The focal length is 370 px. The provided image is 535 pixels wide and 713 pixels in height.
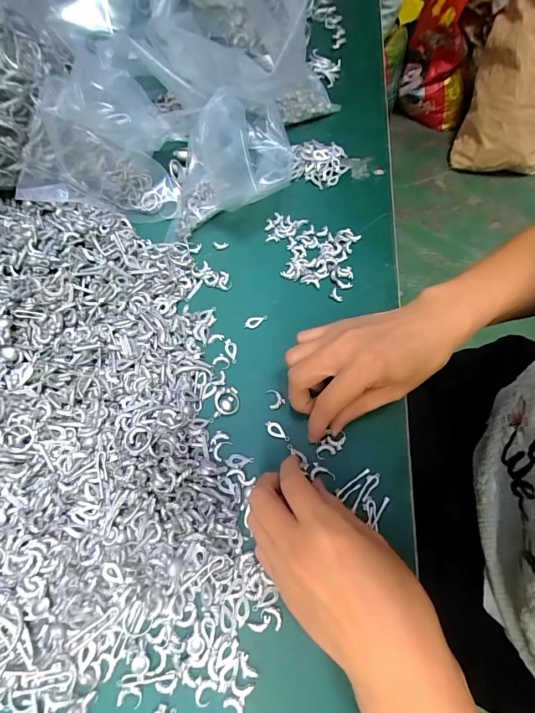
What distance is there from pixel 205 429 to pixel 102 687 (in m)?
0.16

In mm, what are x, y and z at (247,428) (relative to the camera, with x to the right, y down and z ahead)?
(-15, 54, 284)

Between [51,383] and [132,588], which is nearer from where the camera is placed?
[132,588]

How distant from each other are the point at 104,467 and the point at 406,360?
0.22 m

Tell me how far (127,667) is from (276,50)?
62.6 centimetres

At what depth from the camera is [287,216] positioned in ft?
1.19

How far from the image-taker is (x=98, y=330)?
0.980 feet

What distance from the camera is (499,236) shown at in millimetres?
1332

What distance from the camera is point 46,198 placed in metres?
0.35

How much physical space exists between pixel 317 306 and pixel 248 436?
127 millimetres

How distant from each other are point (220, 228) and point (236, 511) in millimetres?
255

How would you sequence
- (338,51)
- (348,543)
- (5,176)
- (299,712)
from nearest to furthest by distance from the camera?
(348,543)
(299,712)
(5,176)
(338,51)

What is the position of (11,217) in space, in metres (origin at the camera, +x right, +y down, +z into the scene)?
(-0.249, -0.135, 0.363)

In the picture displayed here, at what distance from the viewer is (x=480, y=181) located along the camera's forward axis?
55.26 inches

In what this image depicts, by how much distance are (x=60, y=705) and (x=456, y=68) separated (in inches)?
73.59

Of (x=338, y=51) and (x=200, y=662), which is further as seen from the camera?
(x=338, y=51)

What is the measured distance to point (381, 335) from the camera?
0.817 ft

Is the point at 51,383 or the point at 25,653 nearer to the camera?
the point at 25,653

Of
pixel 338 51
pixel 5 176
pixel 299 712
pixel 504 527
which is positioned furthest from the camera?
pixel 338 51

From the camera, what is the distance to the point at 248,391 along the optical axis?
0.29 m

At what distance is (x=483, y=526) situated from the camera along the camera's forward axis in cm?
29.9

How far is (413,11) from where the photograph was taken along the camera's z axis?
1.32 m

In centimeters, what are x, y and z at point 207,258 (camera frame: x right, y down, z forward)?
(-5.6, -9.2, 34.8)
